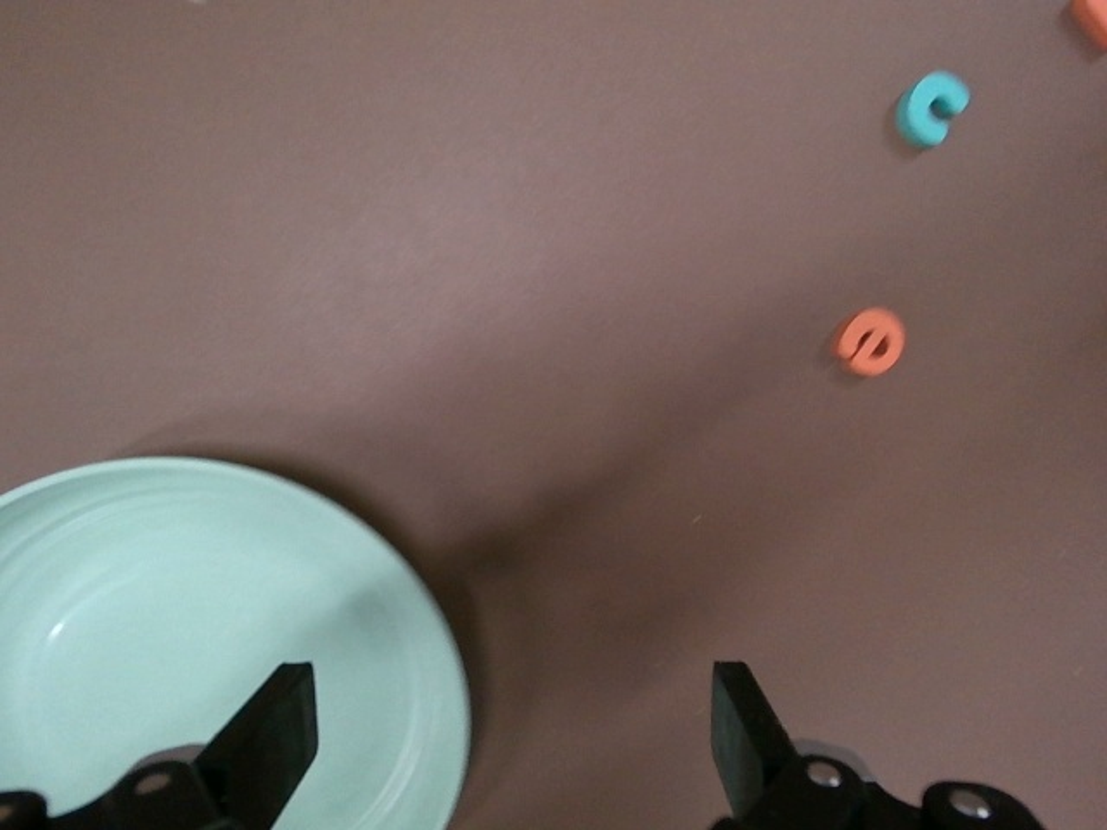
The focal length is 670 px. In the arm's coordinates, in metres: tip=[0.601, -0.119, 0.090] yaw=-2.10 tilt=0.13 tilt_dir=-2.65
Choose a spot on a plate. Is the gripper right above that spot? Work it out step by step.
Plate: at (163, 580)
Going straight down, the gripper lands at: (504, 545)
Gap right in the image: about -0.123 m
Gap up in the image: about -0.005 m
Image right, in the arm's axes = (cos(yaw), sin(yaw)) = (cos(-2.10), sin(-2.10)) = (-0.505, -0.863)
Image up, in the arm's axes = (-sin(yaw), cos(yaw)) = (0.863, -0.505)
Move = gap right * image right + gap up * image up = -0.123 * (-0.505, -0.863) + (-0.005) * (0.863, -0.505) = (0.058, 0.109) m
Goal = tip + move = (0.601, -0.119) + (0.058, 0.109) = (0.659, -0.010) m
Distance to move = sqrt(0.058^2 + 0.109^2) = 0.123 m
Lined up (within 0.02 m)? 0.123 >= 0.02, so no
